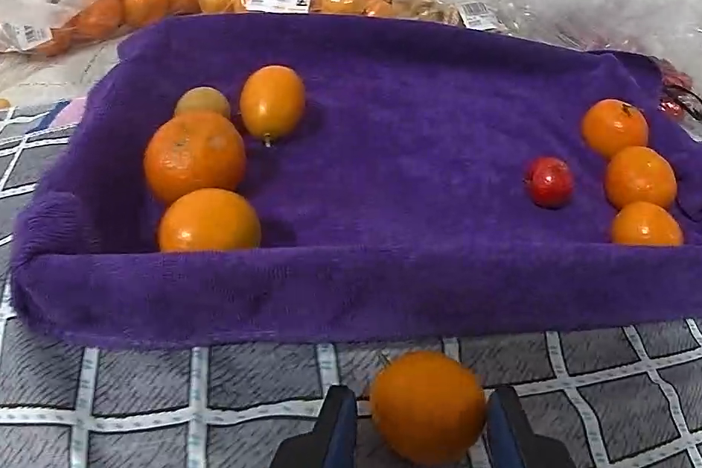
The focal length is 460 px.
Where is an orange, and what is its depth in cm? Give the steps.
Location: (425, 399)
Endpoints: (378, 373), (475, 441)
Size in the image = sqrt((475 - 378)**2 + (441 - 373)**2) = 118 px
Physical size ~ 3.2 cm
Distance from the camera = focal length * physical size / size in the image = 460 * 3.2 / 118 = 12.5 cm
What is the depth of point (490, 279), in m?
0.143
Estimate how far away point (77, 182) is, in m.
0.123
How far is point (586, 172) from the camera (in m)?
0.245
